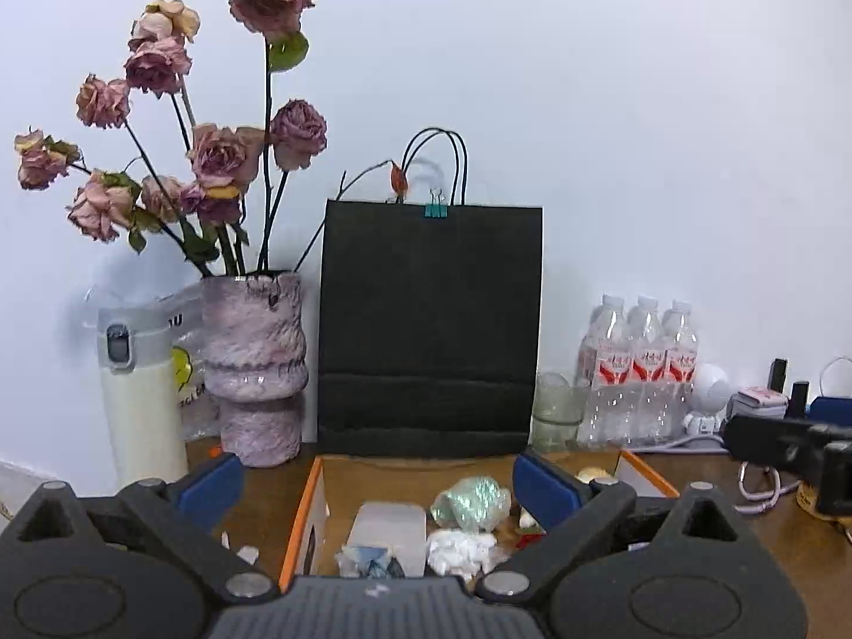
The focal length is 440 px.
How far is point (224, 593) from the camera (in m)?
0.06
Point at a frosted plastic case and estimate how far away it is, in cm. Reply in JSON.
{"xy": [390, 536], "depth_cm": 34.1}
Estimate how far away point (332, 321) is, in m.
0.50
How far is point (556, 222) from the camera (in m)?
0.56
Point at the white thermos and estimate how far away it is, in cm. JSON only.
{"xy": [143, 401], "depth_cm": 29.0}
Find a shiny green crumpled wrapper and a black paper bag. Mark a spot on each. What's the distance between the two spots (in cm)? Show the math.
Shiny green crumpled wrapper: pixel (473, 501), depth: about 38.6 cm
Black paper bag: pixel (428, 330), depth: about 49.5 cm
Offset across the image: about 16.5 cm
Depth offset = 49.5 - 38.6 = 10.9 cm
Straight-line distance = sqrt(offset across the image^2 + depth offset^2) = sqrt(16.5^2 + 10.9^2) = 19.8 cm
